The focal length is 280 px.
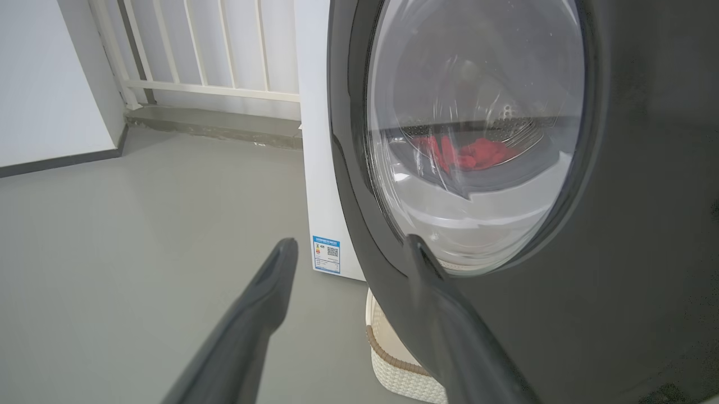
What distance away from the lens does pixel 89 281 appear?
2.022 feet

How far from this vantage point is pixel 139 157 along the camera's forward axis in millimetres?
1171

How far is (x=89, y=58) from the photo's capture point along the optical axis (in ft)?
3.356

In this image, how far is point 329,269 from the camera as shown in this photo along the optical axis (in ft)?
2.106

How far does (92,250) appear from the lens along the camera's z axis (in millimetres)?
702

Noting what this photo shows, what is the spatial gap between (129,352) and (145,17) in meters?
1.270

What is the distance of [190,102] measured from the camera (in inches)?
51.89

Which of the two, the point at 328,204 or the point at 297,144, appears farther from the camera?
the point at 297,144

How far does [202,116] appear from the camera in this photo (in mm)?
1308

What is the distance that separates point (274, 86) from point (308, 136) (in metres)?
0.812

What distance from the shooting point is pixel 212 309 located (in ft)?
1.891

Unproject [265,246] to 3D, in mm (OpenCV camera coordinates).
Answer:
(-247, 136, 745)

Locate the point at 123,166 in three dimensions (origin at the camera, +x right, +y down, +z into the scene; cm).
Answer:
(-95.5, -12.6, 109.9)

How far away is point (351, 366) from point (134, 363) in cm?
38.8

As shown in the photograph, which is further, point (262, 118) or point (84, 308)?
point (262, 118)

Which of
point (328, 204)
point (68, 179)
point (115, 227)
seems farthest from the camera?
point (68, 179)

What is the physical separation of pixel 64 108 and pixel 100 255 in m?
0.752

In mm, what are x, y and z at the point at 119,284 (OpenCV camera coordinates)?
(-548, 202, 618)

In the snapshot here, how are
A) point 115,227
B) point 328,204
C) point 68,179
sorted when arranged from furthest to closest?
point 68,179, point 115,227, point 328,204

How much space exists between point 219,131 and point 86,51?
557 mm

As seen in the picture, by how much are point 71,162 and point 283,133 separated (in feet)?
2.873

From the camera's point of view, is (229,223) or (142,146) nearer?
(229,223)

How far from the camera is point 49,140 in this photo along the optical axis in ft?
3.341
